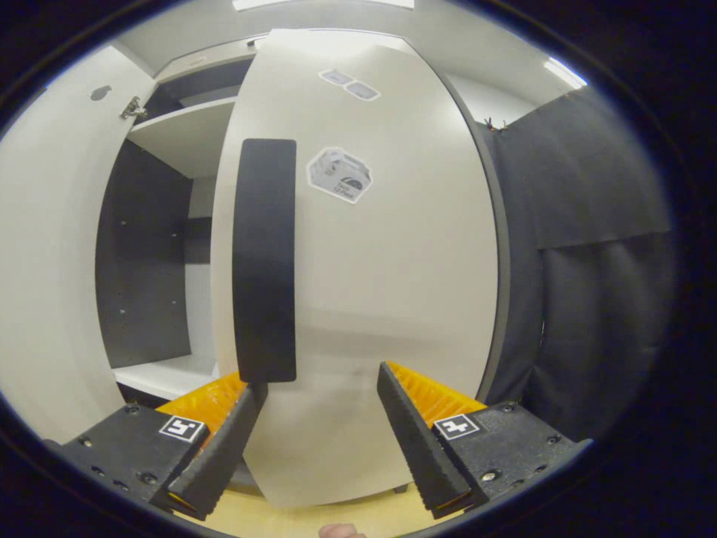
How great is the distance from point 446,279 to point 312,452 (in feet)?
0.676

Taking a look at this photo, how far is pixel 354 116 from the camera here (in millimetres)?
166

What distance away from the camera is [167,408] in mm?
64

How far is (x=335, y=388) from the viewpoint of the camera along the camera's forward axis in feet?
0.514

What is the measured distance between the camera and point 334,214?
0.521 feet

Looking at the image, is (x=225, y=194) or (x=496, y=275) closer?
(x=225, y=194)

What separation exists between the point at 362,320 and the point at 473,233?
128 mm

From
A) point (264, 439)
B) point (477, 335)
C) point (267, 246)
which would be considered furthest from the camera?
point (477, 335)

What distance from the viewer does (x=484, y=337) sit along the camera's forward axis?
19.6cm

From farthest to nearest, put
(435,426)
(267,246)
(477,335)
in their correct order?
(477,335) → (267,246) → (435,426)

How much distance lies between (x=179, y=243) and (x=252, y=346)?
0.470 metres

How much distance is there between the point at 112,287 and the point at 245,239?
12.22 inches

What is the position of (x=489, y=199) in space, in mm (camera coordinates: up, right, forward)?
(75, 131, 199)

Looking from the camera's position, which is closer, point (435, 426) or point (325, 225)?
point (435, 426)

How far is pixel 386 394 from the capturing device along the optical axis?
127 mm

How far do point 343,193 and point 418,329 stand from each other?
0.414ft

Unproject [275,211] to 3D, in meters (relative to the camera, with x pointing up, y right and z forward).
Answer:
(0.034, -0.042, 0.114)

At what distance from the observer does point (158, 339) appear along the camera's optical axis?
0.312 meters

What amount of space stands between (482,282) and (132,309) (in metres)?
0.475

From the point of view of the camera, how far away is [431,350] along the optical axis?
7.03 inches

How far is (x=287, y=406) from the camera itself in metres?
0.146

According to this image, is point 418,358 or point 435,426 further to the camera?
point 418,358

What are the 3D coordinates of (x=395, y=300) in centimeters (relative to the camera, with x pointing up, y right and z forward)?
(-2.5, 2.7, 17.0)
